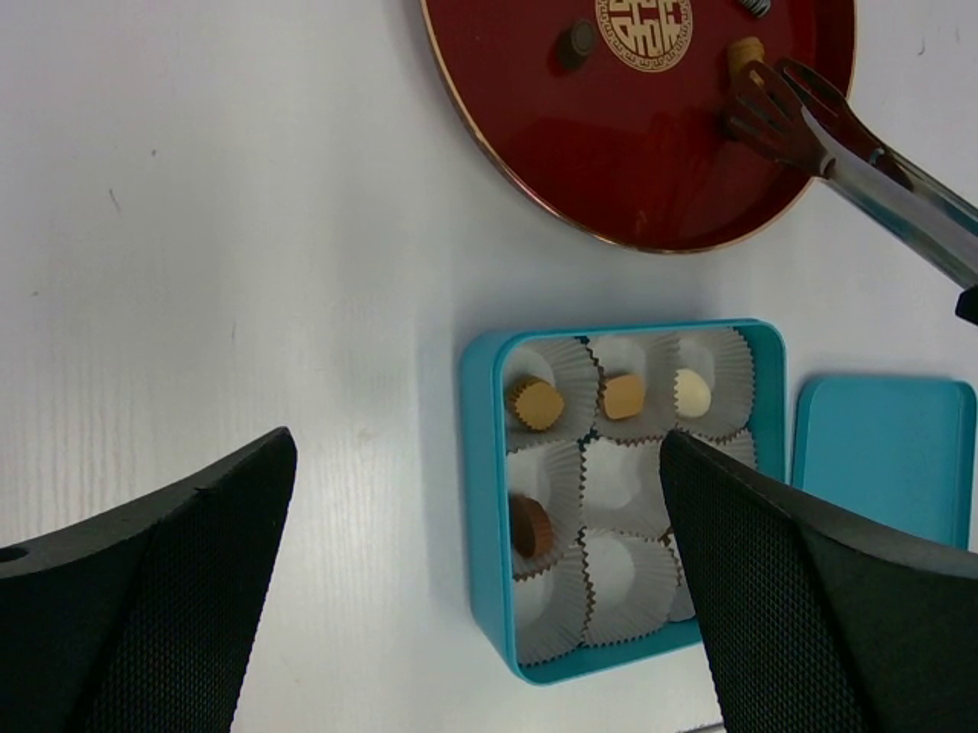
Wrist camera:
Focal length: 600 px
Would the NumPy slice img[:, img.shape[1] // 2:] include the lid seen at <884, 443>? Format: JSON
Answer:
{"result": "yes"}
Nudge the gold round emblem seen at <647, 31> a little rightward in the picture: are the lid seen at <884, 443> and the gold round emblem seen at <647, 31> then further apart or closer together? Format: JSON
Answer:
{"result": "closer together"}
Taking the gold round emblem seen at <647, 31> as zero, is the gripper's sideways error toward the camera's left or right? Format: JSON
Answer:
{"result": "left"}
